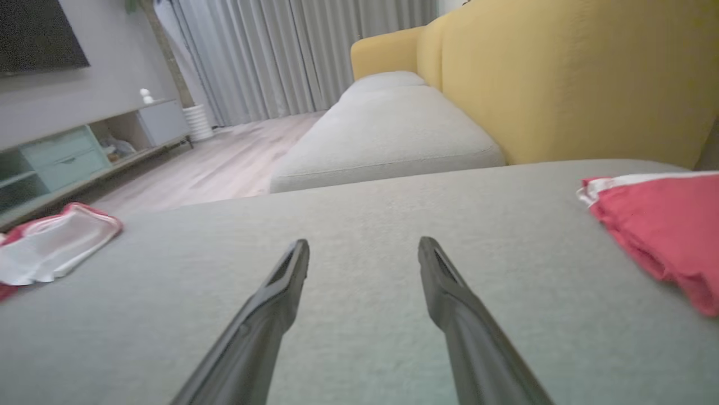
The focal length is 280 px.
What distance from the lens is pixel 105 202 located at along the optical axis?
1853mm

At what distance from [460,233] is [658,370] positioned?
0.522ft

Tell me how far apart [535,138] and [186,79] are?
4005mm

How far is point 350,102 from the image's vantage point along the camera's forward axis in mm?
1256

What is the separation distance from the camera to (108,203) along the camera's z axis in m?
1.826

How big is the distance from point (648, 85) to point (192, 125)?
11.760 ft

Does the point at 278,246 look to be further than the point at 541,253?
Yes

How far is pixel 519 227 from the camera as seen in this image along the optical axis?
0.263m

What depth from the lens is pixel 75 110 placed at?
6.824ft

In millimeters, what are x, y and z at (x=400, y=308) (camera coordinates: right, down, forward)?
(30, 62, 204)

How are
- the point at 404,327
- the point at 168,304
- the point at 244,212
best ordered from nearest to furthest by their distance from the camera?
1. the point at 404,327
2. the point at 168,304
3. the point at 244,212

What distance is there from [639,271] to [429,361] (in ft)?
0.583

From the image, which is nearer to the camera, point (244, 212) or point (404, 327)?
point (404, 327)

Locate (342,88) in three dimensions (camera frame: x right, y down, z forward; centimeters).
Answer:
(-22.1, -172.5, 349.1)

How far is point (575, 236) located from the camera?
0.794ft

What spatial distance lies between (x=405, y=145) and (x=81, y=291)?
1.940 ft

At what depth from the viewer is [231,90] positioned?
11.808ft

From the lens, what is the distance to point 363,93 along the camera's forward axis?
150.6 centimetres

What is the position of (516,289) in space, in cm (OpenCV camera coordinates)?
(11.6, 4.8, 20.3)

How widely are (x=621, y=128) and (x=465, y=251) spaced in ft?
1.530

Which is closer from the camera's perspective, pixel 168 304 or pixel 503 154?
pixel 168 304

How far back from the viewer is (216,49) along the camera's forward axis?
3359mm

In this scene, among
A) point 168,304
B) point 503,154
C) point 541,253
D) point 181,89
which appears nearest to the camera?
point 541,253
